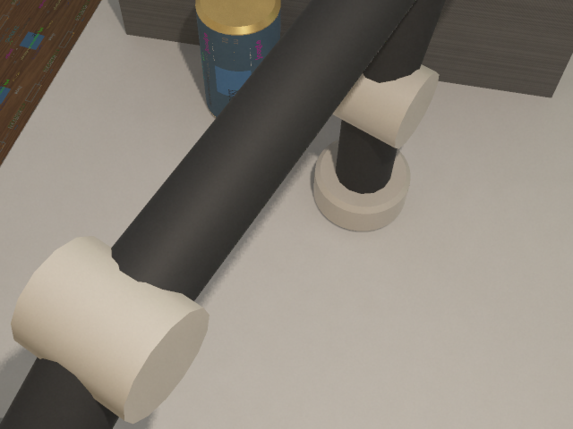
What's the camera depth reading for the spot at pixel (114, 220)? Answer in meters. Round it. 0.65 m.
How far is the can near (234, 44) from where the picture was taken? Answer in meters. Round it. 0.60 m.
is the spot at pixel (284, 18) more distant from the lens than the spot at pixel (20, 307)
Reply YES or NO. YES.
Depth of the spot at pixel (303, 233) from the viewer? Answer in meters. Round it. 0.64 m.
Checking: how far is the spot at pixel (333, 122) from my camera right now? Answer in meters. Round it. 0.70 m.
